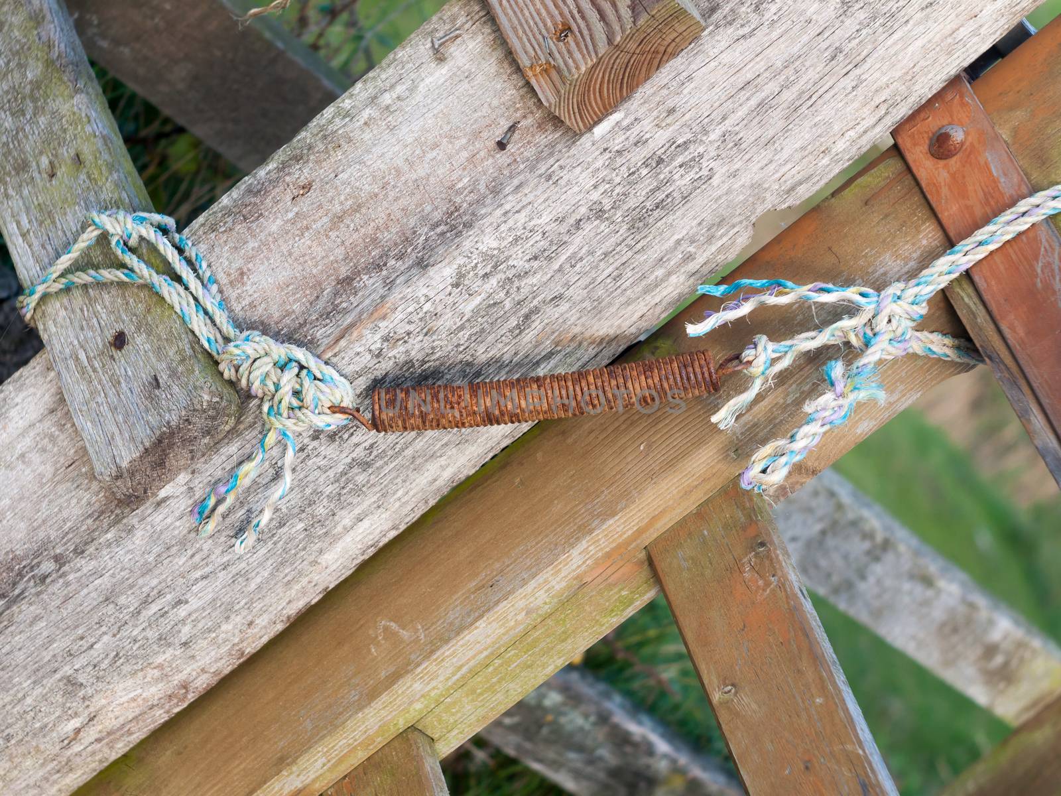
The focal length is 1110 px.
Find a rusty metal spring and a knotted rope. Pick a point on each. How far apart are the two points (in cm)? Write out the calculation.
Rusty metal spring: at (541, 396), depth ≈ 53.1 cm
Knotted rope: at (231, 347), depth ≈ 53.1 cm
Difference in the image plane ≈ 15.0 cm
Depth difference = 53.1 − 53.1 = 0.0 cm
Total distance = √(difference in the image plane² + depth difference²) = √(15.0² + 0.0²) = 15.0 cm
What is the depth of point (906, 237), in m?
0.57
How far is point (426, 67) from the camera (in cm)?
54.3
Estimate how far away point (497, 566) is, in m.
0.61
